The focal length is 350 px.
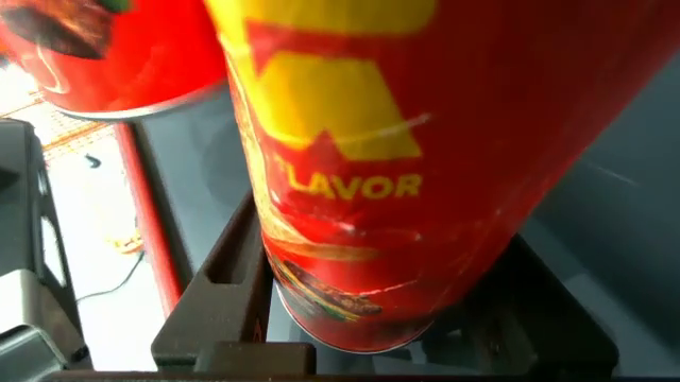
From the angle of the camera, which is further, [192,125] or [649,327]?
[192,125]

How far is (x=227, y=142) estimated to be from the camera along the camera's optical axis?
183mm

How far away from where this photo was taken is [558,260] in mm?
155

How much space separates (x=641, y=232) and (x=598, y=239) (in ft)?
0.062

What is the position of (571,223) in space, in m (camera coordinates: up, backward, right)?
(-0.016, -0.161, 0.109)

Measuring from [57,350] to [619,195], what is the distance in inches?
15.20

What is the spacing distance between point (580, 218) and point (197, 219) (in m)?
0.181

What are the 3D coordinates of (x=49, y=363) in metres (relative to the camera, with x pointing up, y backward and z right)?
(-0.134, -0.266, -0.223)

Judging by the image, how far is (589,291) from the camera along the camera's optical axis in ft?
0.481

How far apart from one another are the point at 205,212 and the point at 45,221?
292mm

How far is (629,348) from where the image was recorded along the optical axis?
135 mm

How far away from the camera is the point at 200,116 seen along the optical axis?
0.651ft

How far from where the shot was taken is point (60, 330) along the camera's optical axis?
0.918 feet

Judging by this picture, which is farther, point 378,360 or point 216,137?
point 216,137

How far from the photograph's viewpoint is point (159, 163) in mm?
185

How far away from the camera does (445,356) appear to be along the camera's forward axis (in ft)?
0.432

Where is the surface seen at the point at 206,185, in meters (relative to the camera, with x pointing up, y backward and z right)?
(0.003, -0.173, -0.066)

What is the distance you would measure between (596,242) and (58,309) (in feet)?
1.273

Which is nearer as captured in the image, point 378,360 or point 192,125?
point 378,360

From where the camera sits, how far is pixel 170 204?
0.563 feet

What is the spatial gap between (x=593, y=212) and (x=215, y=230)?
0.177 m
